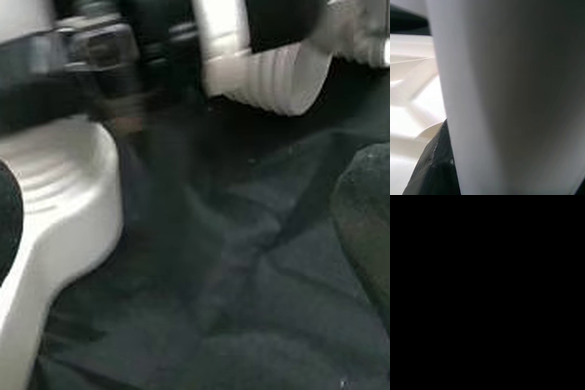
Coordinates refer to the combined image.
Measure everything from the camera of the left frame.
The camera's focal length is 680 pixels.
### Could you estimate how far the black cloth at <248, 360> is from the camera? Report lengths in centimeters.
Approx. 23.2 cm

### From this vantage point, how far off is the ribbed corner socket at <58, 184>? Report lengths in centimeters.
Approx. 21.9 cm

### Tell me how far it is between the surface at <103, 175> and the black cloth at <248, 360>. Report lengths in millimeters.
Approx. 79 mm

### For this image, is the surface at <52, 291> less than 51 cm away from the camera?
Yep

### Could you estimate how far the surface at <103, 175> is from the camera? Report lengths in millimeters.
Approx. 235 mm

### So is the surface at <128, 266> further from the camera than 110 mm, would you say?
Yep

